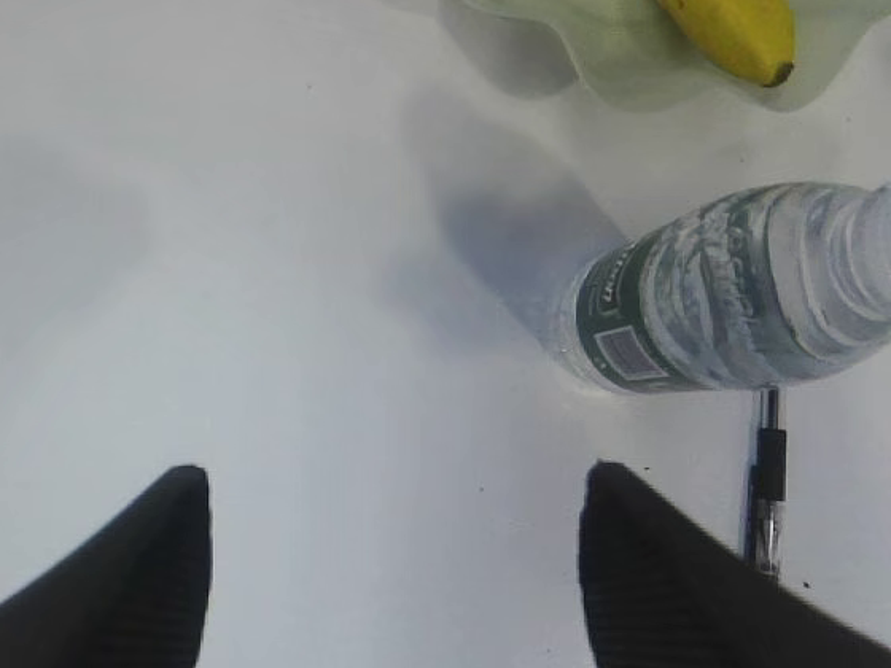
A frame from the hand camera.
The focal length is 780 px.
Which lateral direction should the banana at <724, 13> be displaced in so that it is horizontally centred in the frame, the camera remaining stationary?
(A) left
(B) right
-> A
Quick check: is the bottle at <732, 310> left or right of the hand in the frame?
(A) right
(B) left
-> A
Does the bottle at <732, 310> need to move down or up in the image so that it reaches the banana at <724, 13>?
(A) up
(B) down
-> A
